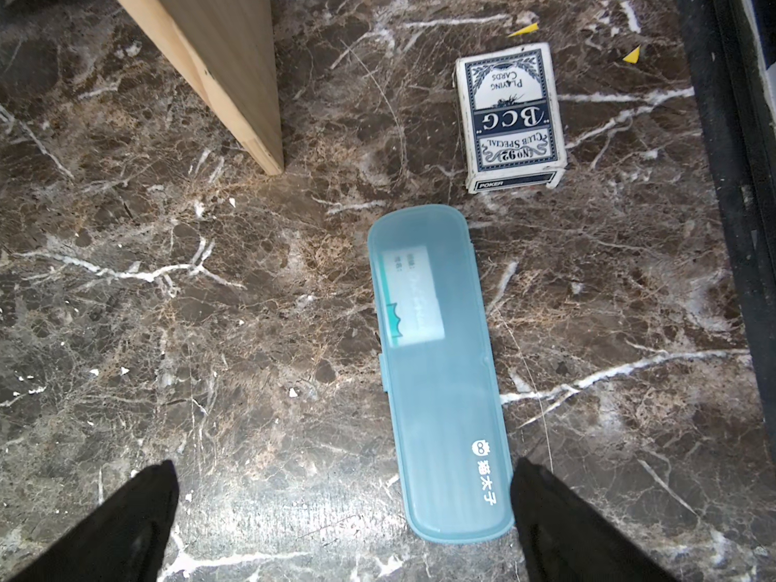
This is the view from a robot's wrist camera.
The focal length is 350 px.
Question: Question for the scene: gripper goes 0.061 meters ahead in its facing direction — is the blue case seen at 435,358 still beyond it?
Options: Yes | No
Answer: Yes

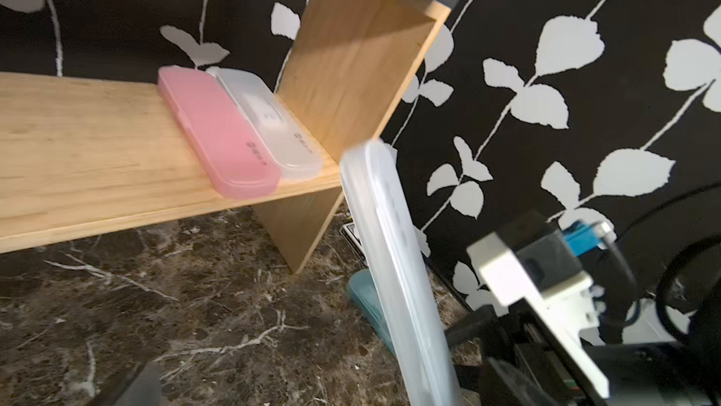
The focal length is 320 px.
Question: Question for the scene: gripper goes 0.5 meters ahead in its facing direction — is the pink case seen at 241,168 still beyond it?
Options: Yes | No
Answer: No

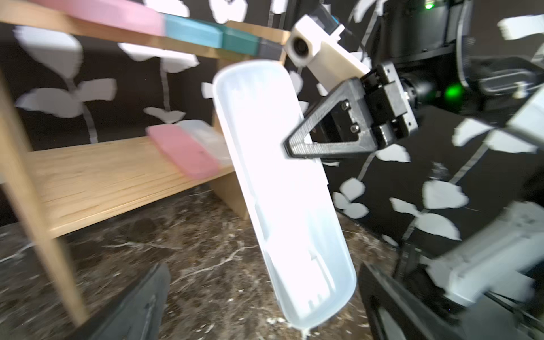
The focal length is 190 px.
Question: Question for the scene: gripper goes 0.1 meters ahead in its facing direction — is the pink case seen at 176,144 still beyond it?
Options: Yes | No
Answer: Yes

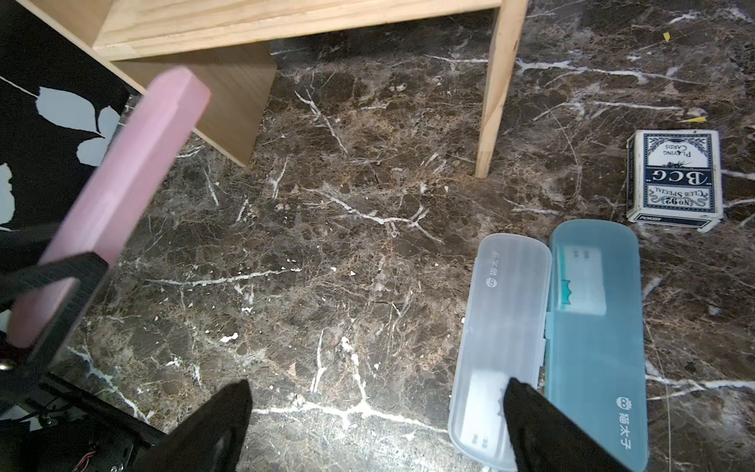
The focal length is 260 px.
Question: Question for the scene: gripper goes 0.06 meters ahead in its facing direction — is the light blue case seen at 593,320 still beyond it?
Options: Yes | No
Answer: Yes

